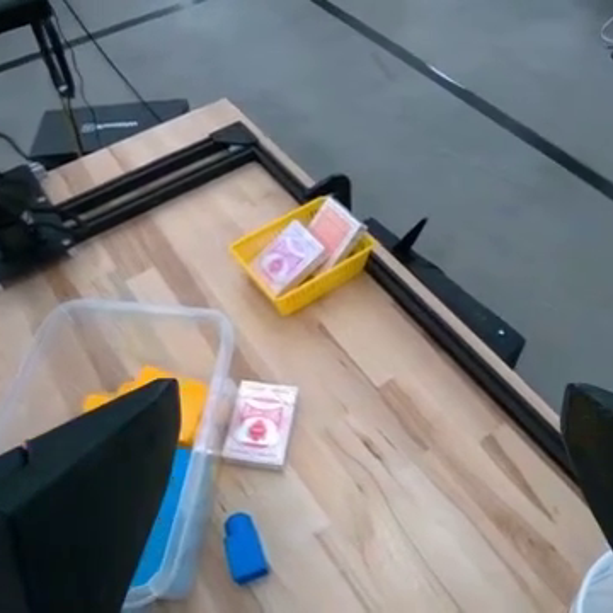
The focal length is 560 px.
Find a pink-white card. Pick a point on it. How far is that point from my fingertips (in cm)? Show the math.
Where the fingertips would meet: at (376, 402), depth ≈ 10.9 cm
Pink-white card: at (259, 431), depth ≈ 59.5 cm
Forward = object depth - fingertip depth = 59.5 - 10.9 = 48.6 cm
Right of the fingertips ≈ -7.8 cm
Down from the fingertips ≈ 11.4 cm
Straight-line distance = √(forward² + right² + down²) = √(48.6² + (-7.8)² + 11.4²) = 50.5 cm
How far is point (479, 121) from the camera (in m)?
2.305
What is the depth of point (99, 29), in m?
2.859
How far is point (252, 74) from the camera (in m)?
2.567
